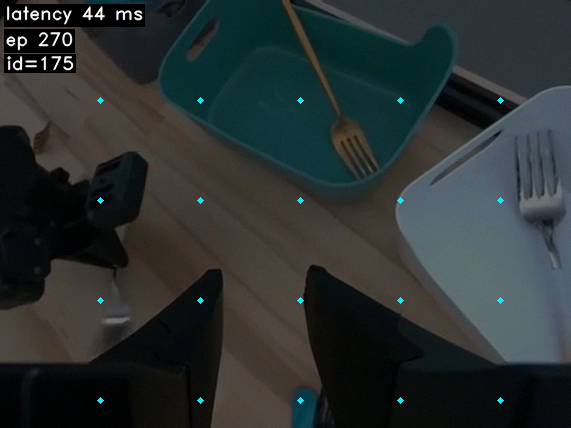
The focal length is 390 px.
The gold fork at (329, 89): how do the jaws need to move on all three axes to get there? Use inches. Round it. right by 3 inches, up by 2 inches, forward by 10 inches
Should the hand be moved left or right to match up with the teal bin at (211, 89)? left
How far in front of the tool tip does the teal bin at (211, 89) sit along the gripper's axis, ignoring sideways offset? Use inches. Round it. 12 inches
